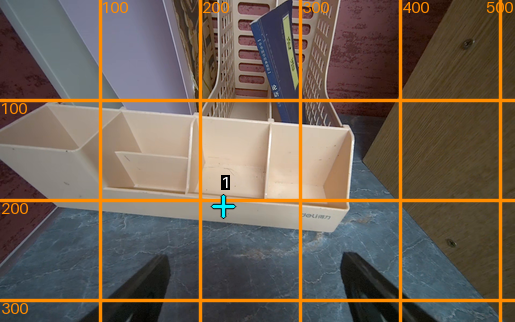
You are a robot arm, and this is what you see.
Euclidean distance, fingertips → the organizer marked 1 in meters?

~0.095 m.

